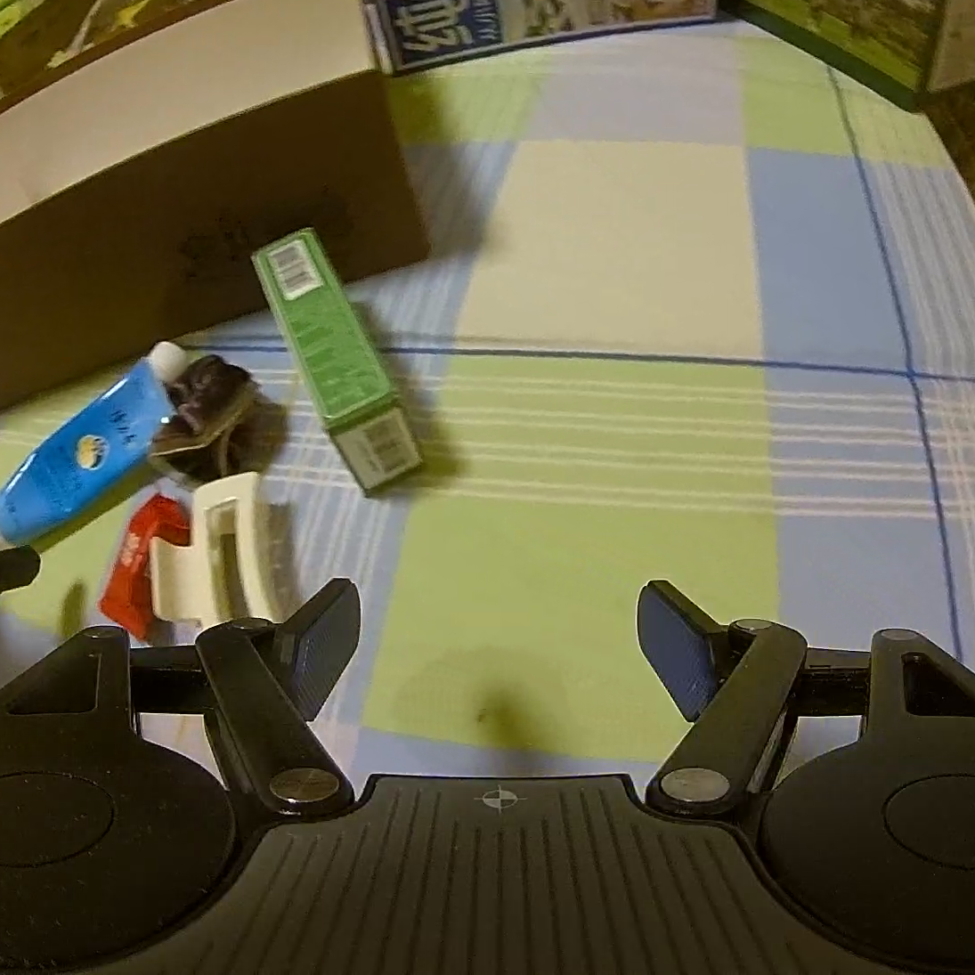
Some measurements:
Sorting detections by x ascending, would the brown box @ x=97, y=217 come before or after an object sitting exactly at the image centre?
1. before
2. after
1

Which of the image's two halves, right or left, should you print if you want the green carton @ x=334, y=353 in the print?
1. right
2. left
2

